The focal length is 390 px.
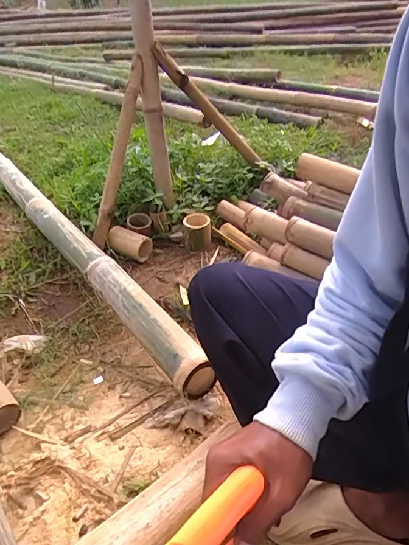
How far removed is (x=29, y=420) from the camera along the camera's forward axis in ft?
2.433

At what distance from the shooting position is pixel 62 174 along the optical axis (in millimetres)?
1368

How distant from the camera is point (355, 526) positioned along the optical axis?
1.621ft

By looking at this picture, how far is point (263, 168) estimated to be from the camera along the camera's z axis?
4.347 feet

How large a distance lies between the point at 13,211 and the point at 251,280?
3.301 feet

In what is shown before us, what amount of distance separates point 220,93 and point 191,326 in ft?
5.158

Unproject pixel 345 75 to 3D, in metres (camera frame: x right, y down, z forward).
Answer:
(0.921, -1.291, 2.519)

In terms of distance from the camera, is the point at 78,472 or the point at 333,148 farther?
the point at 333,148

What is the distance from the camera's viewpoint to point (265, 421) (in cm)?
34.8

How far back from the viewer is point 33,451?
67.6 centimetres

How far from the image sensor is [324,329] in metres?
0.377

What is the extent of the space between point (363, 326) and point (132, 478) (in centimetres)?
47.0

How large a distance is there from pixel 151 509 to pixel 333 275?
33.9 cm

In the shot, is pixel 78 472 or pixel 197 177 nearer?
pixel 78 472

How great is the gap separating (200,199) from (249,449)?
968 millimetres

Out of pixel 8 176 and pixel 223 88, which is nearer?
pixel 8 176

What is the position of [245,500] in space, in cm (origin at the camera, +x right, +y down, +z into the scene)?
(3.2, 18.0, 30.4)

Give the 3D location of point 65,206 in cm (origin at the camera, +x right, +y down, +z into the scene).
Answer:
(-43.4, -20.6, 120.2)

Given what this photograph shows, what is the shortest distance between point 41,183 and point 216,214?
62.3 cm

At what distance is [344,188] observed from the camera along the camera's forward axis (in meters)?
1.031

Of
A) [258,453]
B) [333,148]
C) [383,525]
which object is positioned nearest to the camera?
[258,453]

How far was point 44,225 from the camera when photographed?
3.603 ft

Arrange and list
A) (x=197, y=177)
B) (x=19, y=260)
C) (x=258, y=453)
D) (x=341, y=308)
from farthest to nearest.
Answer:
(x=197, y=177), (x=19, y=260), (x=341, y=308), (x=258, y=453)
